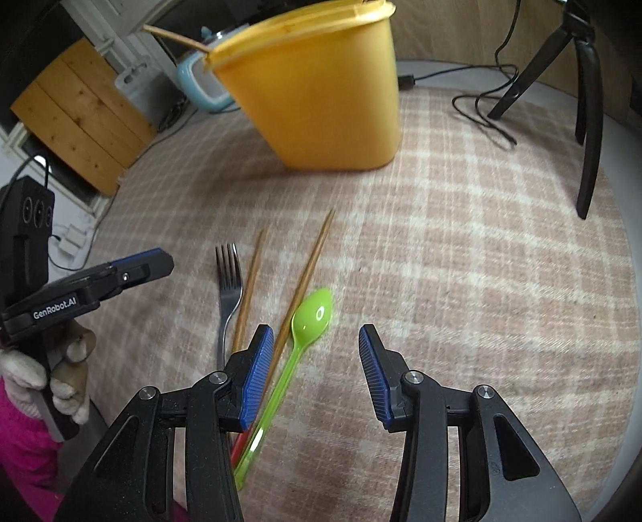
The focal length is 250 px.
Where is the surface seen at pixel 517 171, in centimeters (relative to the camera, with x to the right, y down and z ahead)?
(18.0, -8.6, 15.4)

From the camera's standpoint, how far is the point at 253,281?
0.629 feet

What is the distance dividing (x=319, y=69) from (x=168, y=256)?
16.1 cm

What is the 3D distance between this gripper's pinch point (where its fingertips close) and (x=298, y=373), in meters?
0.04

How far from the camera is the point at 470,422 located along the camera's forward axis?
58 millimetres

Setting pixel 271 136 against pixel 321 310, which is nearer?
pixel 321 310

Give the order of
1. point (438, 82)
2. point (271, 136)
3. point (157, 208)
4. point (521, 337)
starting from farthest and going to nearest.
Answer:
point (157, 208) → point (438, 82) → point (271, 136) → point (521, 337)

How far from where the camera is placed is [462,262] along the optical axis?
0.15 m

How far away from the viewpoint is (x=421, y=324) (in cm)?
14.0

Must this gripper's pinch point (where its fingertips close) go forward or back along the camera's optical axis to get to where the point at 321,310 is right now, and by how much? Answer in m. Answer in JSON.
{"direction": "forward", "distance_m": 0.030}

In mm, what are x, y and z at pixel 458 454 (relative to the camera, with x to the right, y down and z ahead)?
(84, 112, 98)

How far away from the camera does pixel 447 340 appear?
0.13 metres

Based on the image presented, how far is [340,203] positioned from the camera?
7.76 inches

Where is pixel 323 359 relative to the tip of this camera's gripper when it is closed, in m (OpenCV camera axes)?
(0.003, 0.023, 0.022)

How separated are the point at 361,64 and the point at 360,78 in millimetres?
10

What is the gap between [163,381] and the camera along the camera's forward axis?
183mm

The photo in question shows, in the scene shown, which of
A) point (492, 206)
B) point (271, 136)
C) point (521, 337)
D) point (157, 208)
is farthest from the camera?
point (157, 208)

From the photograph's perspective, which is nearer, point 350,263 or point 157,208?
point 350,263

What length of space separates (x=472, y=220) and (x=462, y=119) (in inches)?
5.35

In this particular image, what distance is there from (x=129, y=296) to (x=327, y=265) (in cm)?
26.0

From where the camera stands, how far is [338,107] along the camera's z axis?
142 millimetres

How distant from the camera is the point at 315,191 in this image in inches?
8.30

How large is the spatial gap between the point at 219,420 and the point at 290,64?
0.582ft

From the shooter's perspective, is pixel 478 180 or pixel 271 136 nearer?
pixel 478 180

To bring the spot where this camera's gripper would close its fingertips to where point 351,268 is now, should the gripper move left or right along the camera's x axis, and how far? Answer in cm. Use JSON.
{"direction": "right", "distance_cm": 2.3}

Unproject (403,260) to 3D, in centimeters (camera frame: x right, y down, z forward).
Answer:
(5.8, -0.4, 16.1)

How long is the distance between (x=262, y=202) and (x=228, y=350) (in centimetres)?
13.7
